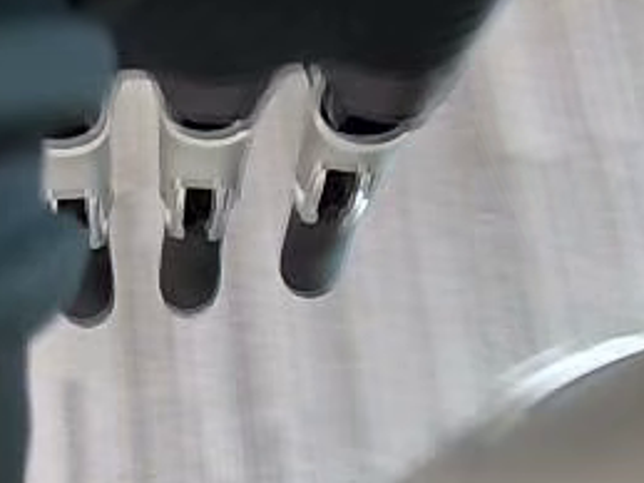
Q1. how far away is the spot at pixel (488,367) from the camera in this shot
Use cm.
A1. About 59.6 cm from the camera.

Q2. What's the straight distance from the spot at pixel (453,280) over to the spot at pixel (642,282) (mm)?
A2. About 121 mm.

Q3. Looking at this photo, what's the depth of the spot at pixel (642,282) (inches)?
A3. Close to 23.4 in.

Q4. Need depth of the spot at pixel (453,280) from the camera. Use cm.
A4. It's about 61.9 cm away.

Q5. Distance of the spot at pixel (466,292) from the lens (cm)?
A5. It's 61.4 cm away.

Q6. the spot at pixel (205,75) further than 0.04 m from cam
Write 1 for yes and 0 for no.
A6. 1

